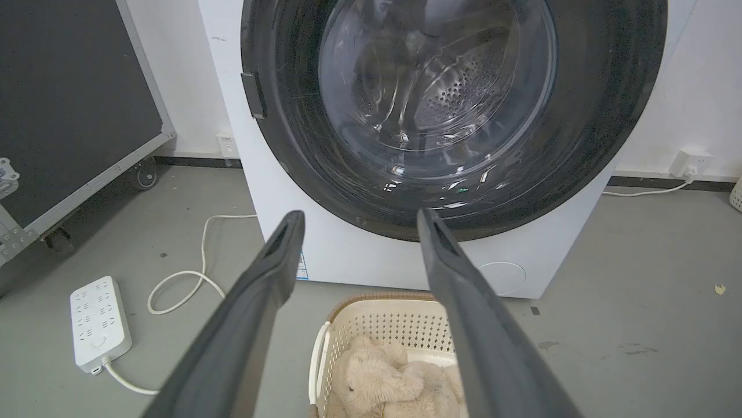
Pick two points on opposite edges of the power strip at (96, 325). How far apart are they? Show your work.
True size ≈ 11.1 cm
Endpoints: (72, 332), (125, 319)
Apparent size = √((125 − 72)² + (332 − 319)²) = 55 px
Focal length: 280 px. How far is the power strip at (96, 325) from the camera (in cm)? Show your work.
Depth = focal length × true size / apparent size = 280 × 11.1 / 55 = 56.5 cm
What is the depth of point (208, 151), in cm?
115.9
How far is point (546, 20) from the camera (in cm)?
32.9
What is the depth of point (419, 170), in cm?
48.2
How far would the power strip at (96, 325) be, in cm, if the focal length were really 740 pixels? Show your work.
Depth = focal length × true size / apparent size = 740 × 11.1 / 55 = 149.3 cm
